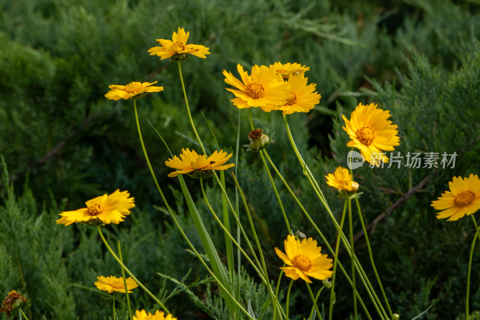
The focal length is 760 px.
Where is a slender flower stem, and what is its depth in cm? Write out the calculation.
Location: (353, 260)
Edge pixels: (349, 198), (355, 319)
Span in pixels = √((355 - 349)² + (319 - 198)²) = 121 px
Physical span ≈ 8.0 cm
Distance = focal length × physical span / span in pixels = 760 × 8.0 / 121 = 50.2 cm
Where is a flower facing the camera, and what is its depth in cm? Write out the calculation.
Location: (101, 210)
Edge pixels: (56, 222), (134, 201)
Span in pixels = √((134 - 56)² + (222 - 201)²) = 81 px
Physical span ≈ 5.6 cm
Distance = focal length × physical span / span in pixels = 760 × 5.6 / 81 = 52.5 cm
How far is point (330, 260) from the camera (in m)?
0.51
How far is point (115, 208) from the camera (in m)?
0.53
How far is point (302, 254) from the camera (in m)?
0.51
